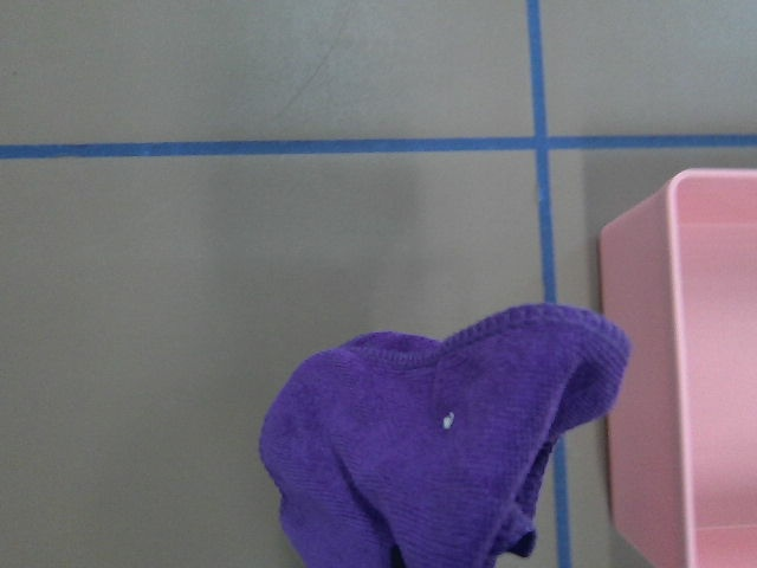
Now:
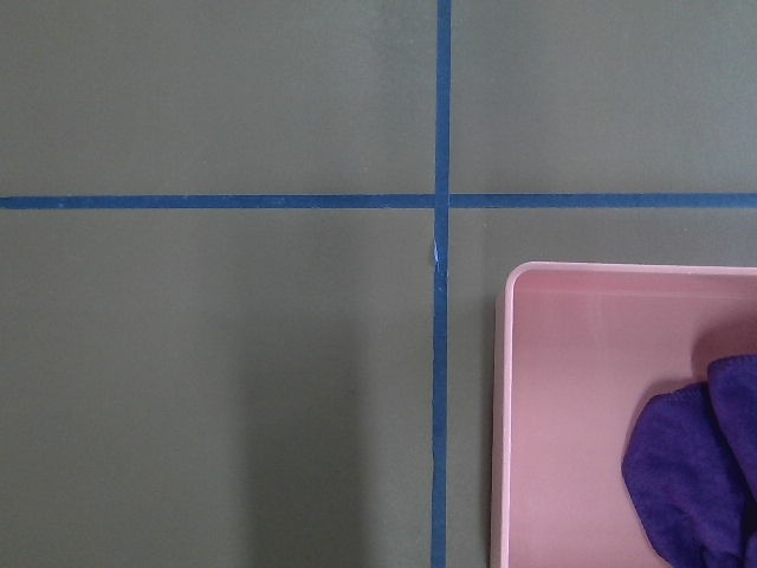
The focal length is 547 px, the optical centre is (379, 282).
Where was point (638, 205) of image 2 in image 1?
[716, 146]
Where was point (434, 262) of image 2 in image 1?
[539, 203]
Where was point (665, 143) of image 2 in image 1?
[733, 91]
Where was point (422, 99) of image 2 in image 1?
[516, 48]
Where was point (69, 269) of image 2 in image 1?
[155, 219]
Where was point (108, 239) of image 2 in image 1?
[198, 187]
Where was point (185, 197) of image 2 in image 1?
[282, 142]
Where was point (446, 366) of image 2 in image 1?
[557, 302]
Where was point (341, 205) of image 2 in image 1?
[444, 148]
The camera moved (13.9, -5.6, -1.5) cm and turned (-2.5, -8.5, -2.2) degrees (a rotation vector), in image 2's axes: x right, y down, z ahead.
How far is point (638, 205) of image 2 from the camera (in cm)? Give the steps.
Match in image 1: (716, 146)
Lens distortion: small
Corrected for the turn = (716, 146) rotated by (2.5, 8.5, 2.2) degrees = (852, 119)
Shift in x = 852 - 638 = 214 px
Pixels from centre = 852 - 379 = 473 px
Depth = (focal length * move right - pixels from centre * move ahead) / shift = (547 * 13.9 - 473 * (-1.5)) / 214 = (7603.3 - (-709.5)) / 214 = 8312.8 / 214 = 38.8 cm
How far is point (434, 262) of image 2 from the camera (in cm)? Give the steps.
Match in image 1: (539, 203)
Lens distortion: small
Corrected for the turn = (539, 203) rotated by (2.5, 8.5, 2.2) degrees = (637, 181)
Shift in x = 637 - 434 = 203 px
Pixels from centre = 637 - 379 = 258 px
Depth = (focal length * move right - pixels from centre * move ahead) / shift = (547 * 13.9 - 258 * (-1.5)) / 203 = (7603.3 - (-387)) / 203 = 7990.3 / 203 = 39.4 cm
